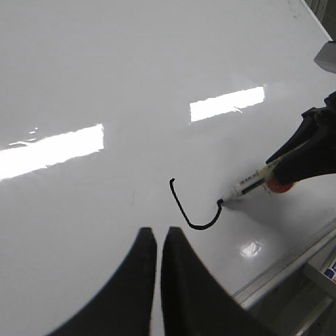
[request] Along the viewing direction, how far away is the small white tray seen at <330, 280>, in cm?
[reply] I'd estimate 64.2 cm.
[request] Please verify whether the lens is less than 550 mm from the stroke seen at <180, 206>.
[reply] Yes.
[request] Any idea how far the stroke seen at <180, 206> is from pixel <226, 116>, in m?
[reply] Roughly 0.160 m.
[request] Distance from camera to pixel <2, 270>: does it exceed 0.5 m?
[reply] No.
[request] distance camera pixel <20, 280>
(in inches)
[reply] About 10.0 in.
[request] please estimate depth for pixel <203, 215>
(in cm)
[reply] Pixel <203, 215> sits about 37.2 cm away.
